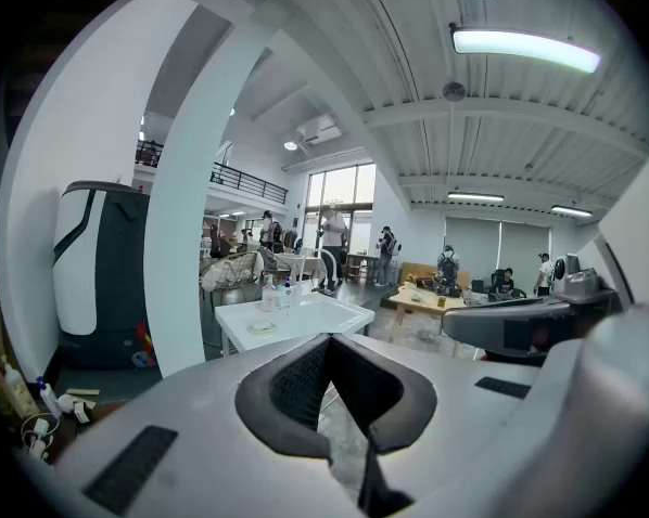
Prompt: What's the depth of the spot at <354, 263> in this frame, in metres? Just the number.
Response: 4.58

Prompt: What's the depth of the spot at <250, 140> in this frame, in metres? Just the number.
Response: 4.80

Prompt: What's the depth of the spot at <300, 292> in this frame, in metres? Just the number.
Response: 0.94

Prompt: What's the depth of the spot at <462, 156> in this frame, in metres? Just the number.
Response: 1.88

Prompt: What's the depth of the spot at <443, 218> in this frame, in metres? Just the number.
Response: 3.99

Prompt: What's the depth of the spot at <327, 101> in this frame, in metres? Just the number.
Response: 1.24

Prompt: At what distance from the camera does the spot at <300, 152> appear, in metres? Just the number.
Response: 6.22

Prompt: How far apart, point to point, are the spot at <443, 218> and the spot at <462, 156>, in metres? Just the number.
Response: 2.46

